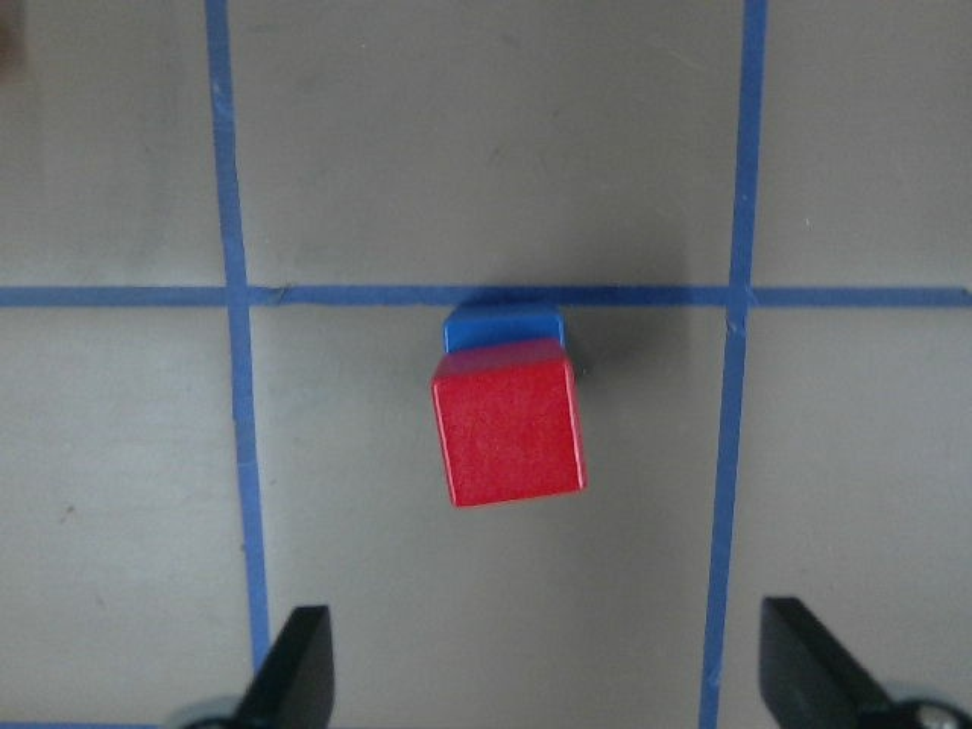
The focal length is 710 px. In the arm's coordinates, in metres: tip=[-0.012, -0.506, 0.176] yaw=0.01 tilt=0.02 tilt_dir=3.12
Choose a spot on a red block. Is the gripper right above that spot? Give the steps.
Red block: at (504, 398)
Going straight down, the gripper lands at: (526, 495)
Offset right in the image ≈ -0.007 m
Offset up in the image ≈ 0.035 m
Image right, in the arm's axes = (cos(yaw), sin(yaw)) = (cos(0.01), sin(0.01)) = (1.000, 0.010)
Image up, in the arm's axes = (-sin(yaw), cos(yaw)) = (-0.010, 1.000)
Move = offset right × image right + offset up × image up = -0.007 × (1.000, 0.010) + 0.035 × (-0.010, 1.000) = (-0.007, 0.035) m
Goal = tip + move = (-0.012, -0.506) + (-0.007, 0.035) = (-0.019, -0.471) m
Length of the move = √((-0.007)² + 0.035²) = 0.036 m
Lined up (within 0.02 m)? 0.036 ≥ 0.02, so no
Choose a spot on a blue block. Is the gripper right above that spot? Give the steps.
Blue block: at (471, 327)
Going straight down, the gripper lands at: (526, 495)
Offset right in the image ≈ -0.019 m
Offset up in the image ≈ 0.058 m
Image right, in the arm's axes = (cos(yaw), sin(yaw)) = (cos(0.01), sin(0.01)) = (1.000, 0.010)
Image up, in the arm's axes = (-sin(yaw), cos(yaw)) = (-0.010, 1.000)
Move = offset right × image right + offset up × image up = -0.019 × (1.000, 0.010) + 0.058 × (-0.010, 1.000) = (-0.020, 0.058) m
Goal = tip + move = (-0.012, -0.506) + (-0.020, 0.058) = (-0.032, -0.448) m
Length of the move = √((-0.020)² + 0.058²) = 0.061 m
Lined up (within 0.02 m)? 0.061 ≥ 0.02, so no
